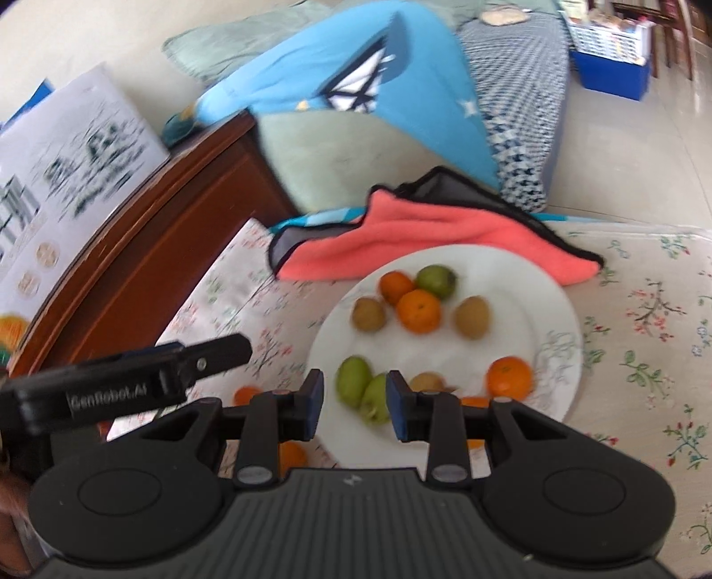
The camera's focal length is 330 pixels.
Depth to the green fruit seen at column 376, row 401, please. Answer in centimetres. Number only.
20.3
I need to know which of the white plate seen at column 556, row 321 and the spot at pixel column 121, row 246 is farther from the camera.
spot at pixel column 121, row 246
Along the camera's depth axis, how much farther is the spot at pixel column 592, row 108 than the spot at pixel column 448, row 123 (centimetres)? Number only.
66.0
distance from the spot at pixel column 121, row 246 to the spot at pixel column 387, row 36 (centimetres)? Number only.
35.1
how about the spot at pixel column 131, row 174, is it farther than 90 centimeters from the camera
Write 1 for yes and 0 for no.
0
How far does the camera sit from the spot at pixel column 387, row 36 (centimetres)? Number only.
22.9
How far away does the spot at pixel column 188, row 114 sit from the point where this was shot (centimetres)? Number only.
47.8
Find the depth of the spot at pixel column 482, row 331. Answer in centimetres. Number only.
21.9
